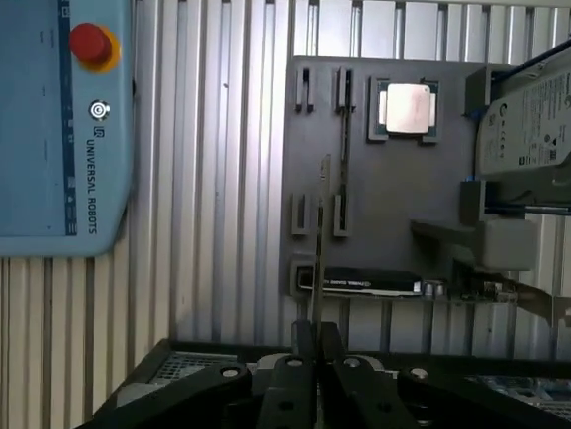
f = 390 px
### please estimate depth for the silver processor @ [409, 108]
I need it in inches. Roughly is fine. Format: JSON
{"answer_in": 13}

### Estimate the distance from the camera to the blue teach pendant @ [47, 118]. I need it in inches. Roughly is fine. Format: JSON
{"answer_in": 13}

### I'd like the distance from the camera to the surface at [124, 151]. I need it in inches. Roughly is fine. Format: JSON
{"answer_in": 13}

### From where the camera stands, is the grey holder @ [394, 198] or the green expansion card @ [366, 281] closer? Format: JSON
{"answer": "green expansion card"}

